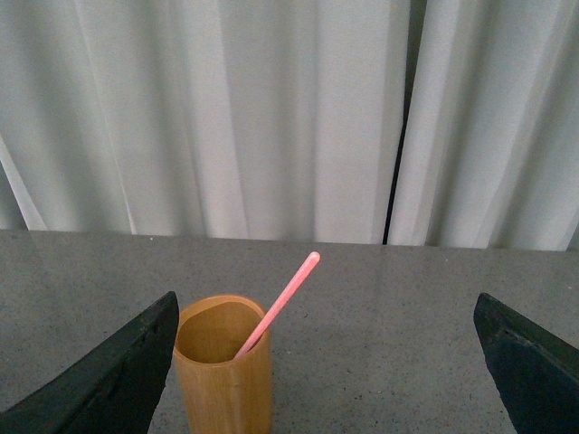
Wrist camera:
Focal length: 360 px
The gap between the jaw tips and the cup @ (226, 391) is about 20.9cm.
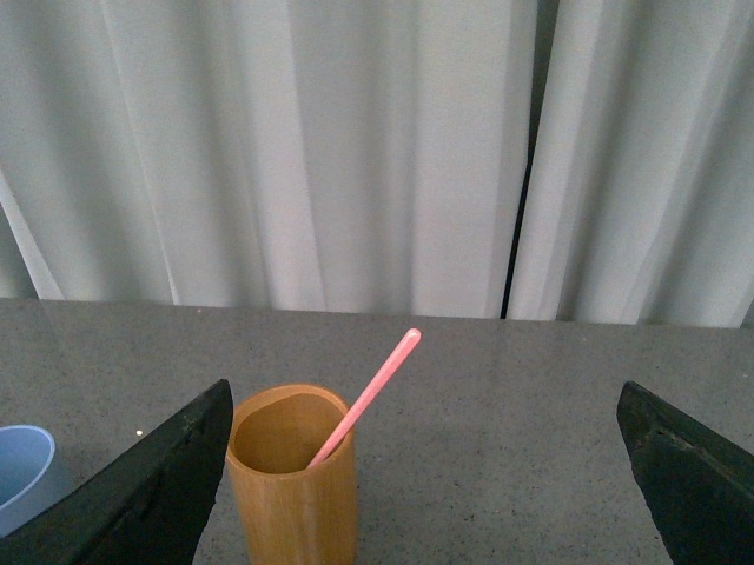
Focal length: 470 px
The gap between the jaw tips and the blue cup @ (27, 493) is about 30.2cm.
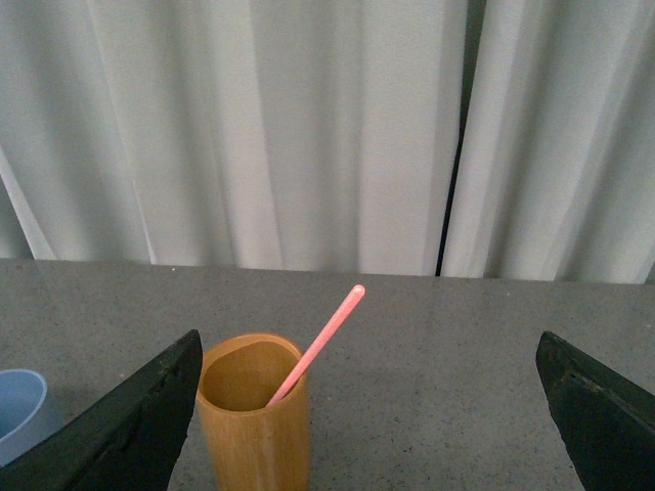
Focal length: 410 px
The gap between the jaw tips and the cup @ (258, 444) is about 20.8cm.
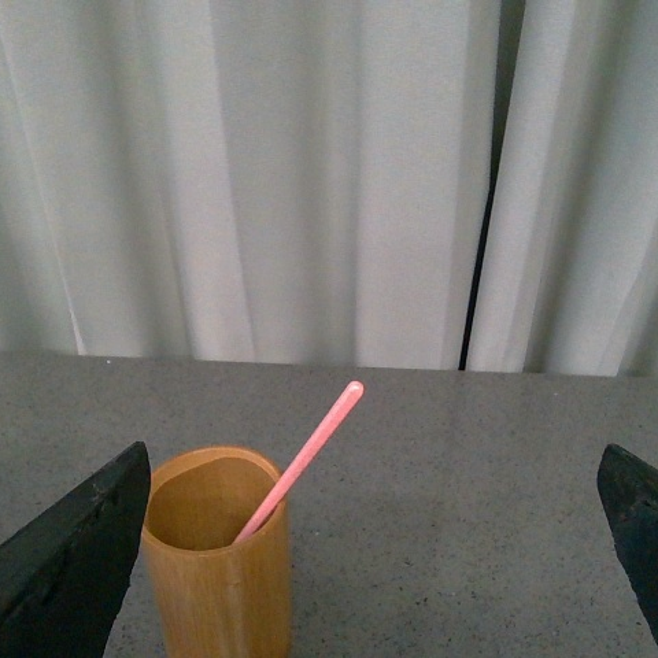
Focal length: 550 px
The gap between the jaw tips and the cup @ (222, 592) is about 21.0cm.
